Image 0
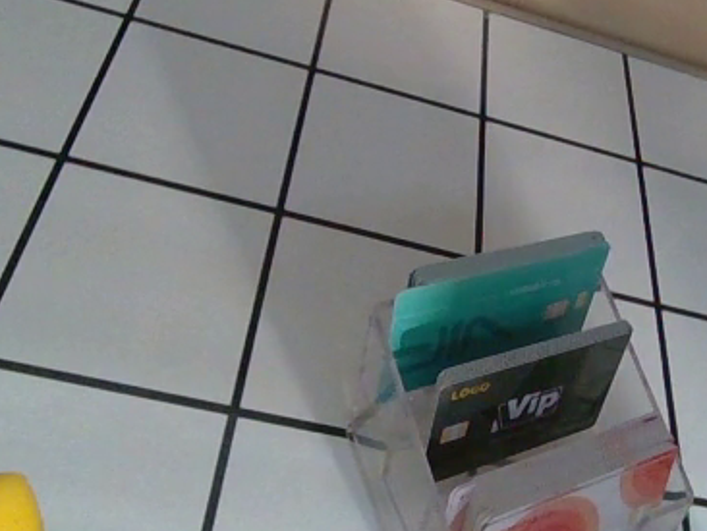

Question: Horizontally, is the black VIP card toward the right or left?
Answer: right

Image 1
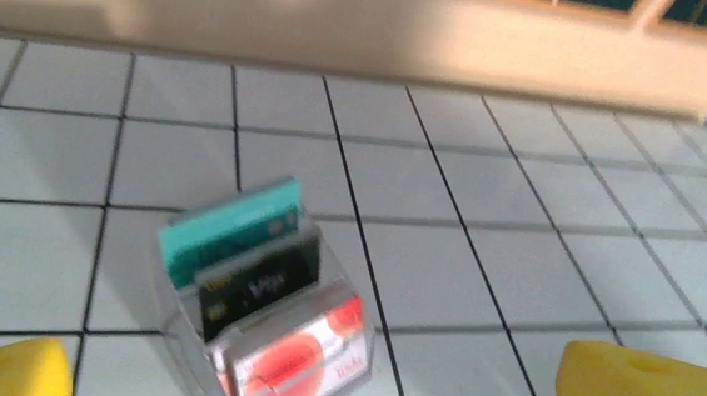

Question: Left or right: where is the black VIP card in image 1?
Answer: left

